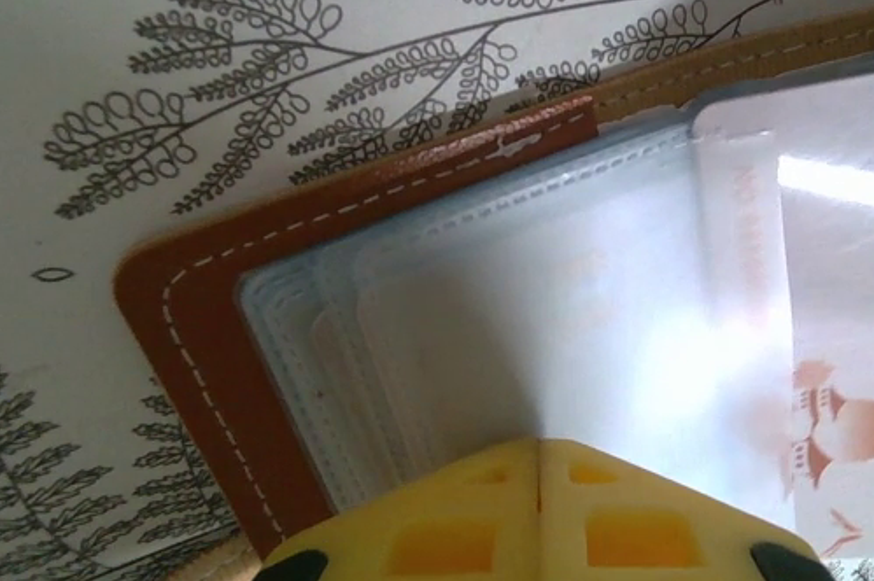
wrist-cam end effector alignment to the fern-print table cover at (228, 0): 3 cm to the left, 6 cm up
